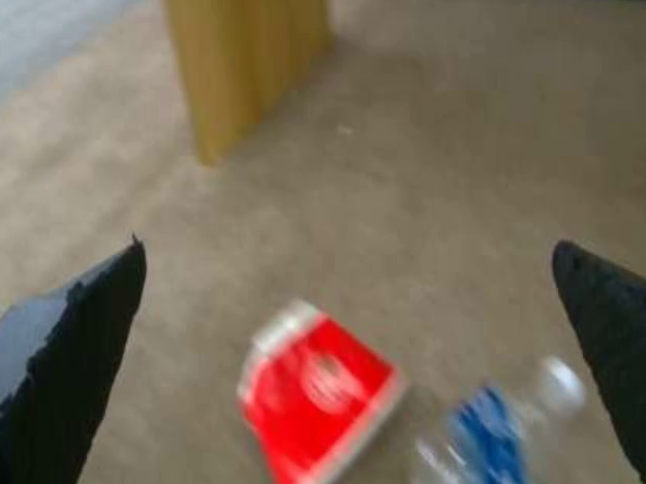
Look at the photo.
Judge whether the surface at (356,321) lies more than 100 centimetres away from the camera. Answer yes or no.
no
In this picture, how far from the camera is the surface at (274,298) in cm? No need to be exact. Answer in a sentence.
From the viewpoint of this photo, the surface at (274,298) is 59 centimetres away.
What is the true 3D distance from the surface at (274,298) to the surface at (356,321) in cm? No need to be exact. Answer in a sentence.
distance from the surface at (274,298) to the surface at (356,321) is roughly 10 centimetres
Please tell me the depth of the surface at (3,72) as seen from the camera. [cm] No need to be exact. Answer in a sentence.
The distance from the camera to the surface at (3,72) is 108 centimetres.
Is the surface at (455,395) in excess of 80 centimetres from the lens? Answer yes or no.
no
